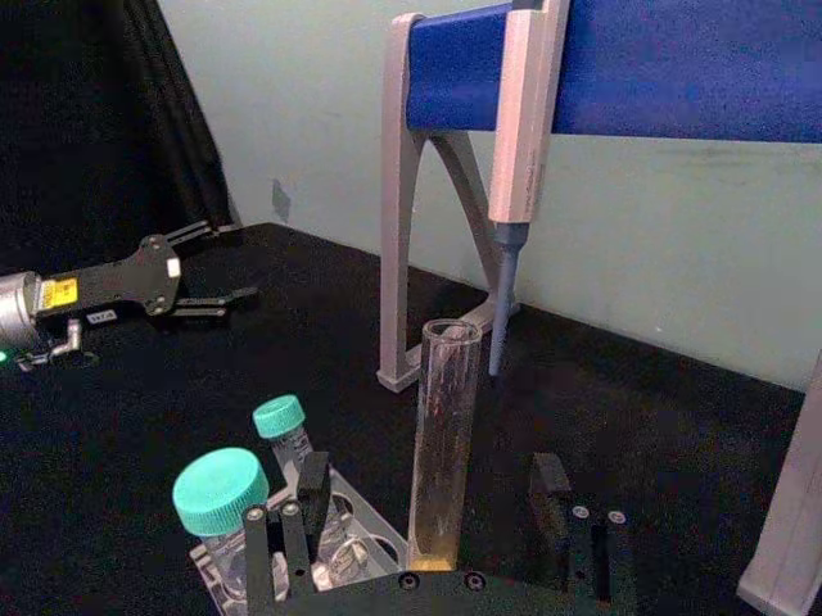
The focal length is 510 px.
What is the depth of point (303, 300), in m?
0.610
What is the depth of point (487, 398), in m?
0.403
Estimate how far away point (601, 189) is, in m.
0.405
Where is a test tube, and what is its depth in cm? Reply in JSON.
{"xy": [443, 451], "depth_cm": 16.7}
